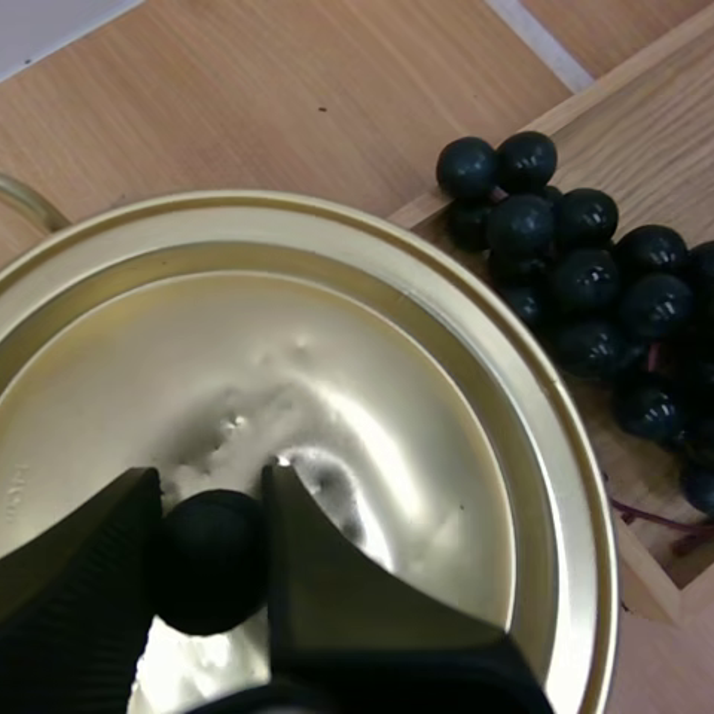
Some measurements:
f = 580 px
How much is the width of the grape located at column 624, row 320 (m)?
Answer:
0.021
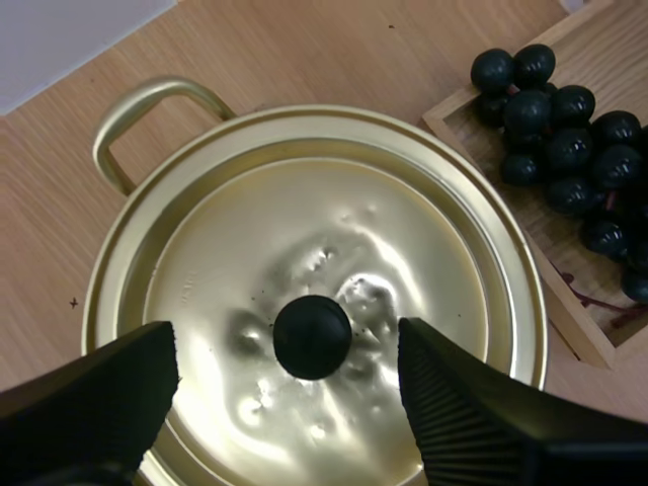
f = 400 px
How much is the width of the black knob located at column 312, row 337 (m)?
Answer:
0.025
